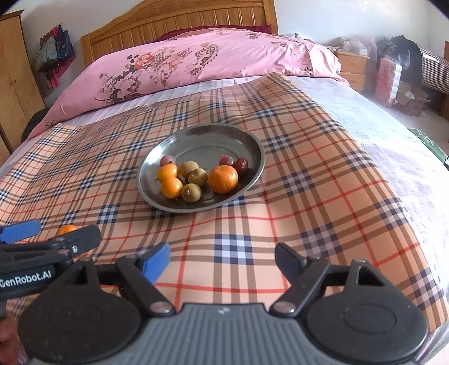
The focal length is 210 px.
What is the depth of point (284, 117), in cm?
38.6
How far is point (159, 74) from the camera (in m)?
0.757
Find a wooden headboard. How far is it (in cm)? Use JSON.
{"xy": [133, 27], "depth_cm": 137.3}
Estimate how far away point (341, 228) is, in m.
0.211
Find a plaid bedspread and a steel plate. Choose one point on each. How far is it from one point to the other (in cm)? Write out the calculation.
Plaid bedspread: at (322, 198), depth ~ 24.9 cm
Steel plate: at (203, 143), depth ~ 39.3 cm
Gap in the image plane ~ 19.5 cm
Depth gap = 39.3 - 24.9 = 14.4 cm
Distance = sqrt(gap in the image plane**2 + depth gap**2) = sqrt(19.5**2 + 14.4**2) = 24.2 cm
